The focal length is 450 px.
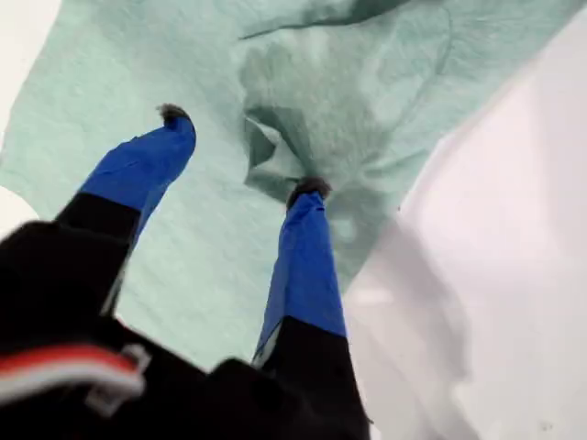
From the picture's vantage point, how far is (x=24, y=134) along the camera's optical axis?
33.4 cm

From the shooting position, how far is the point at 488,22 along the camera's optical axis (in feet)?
0.623

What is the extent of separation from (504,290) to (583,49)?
4.46 inches

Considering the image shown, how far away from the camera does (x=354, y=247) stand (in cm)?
25.0

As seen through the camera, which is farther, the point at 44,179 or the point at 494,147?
the point at 44,179

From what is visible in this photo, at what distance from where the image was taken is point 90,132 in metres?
0.308

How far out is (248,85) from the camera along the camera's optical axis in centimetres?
25.5

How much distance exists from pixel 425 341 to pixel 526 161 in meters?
0.114

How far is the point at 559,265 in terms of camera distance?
0.696ft

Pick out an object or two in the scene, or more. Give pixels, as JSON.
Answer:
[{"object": "tshirt", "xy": [384, 83]}]

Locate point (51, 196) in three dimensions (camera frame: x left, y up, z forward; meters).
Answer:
(0.184, 0.018, 0.349)

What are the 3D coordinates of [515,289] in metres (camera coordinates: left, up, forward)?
(-0.111, -0.034, 0.224)

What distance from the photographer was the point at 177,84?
272 millimetres

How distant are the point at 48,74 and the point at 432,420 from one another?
335mm

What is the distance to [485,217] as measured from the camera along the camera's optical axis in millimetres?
216

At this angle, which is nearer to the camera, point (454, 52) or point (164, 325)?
point (454, 52)

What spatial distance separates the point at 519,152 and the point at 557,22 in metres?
0.053

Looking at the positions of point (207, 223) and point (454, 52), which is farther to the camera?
point (207, 223)
